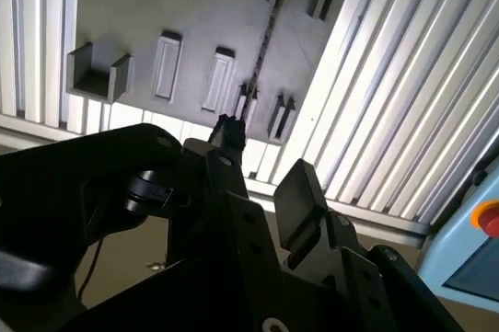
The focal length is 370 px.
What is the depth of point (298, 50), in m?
0.31
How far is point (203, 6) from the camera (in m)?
0.29
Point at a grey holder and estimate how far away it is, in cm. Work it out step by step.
Location: (92, 83)
Edge pixels: (67, 64), (127, 80)
Size in the image = sqrt((127 - 67)^2 + (80 - 64)^2) = 62 px
True size ≈ 4.8 cm
Depth = focal length * true size / size in the image = 370 * 4.8 / 62 = 28.6 cm
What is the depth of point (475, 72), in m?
0.33
